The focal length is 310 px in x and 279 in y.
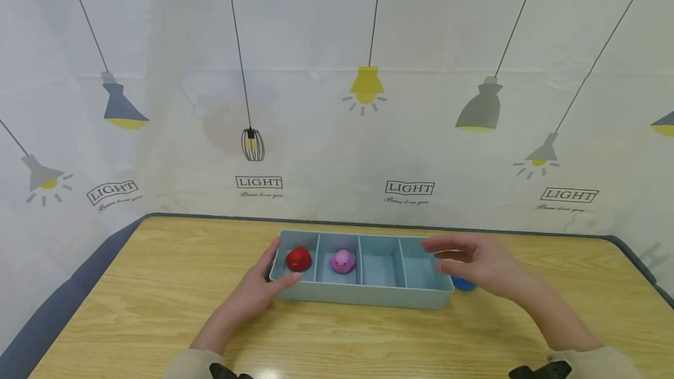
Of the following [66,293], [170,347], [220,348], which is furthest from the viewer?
[66,293]

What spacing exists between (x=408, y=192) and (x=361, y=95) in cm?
23.2

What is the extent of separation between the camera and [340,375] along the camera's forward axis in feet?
1.430

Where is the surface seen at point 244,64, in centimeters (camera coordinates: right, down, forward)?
(-13.9, -20.8, 46.2)

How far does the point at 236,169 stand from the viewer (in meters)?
0.581

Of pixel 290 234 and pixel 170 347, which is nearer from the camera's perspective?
pixel 170 347

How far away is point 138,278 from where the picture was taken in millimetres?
544

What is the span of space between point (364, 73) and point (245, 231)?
1.343 ft

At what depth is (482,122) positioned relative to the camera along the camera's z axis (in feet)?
1.738

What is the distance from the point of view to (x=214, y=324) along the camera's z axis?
0.408 m

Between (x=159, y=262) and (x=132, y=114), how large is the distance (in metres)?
0.304

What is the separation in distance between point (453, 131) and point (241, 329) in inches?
19.74

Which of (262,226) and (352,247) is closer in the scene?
(352,247)

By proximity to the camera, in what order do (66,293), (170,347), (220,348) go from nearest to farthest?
1. (220,348)
2. (170,347)
3. (66,293)

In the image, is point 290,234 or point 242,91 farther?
point 290,234

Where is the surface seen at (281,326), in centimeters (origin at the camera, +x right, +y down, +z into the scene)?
(-9.0, 24.4, 48.8)

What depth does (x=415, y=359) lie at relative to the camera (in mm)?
463

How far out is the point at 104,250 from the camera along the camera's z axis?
1.907 feet

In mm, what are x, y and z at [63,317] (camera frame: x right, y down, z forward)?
(-447, 233, 473)

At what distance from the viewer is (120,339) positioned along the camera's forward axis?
1.495 feet

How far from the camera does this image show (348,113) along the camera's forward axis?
0.513 meters

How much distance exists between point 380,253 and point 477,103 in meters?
0.331

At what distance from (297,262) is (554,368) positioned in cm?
37.0
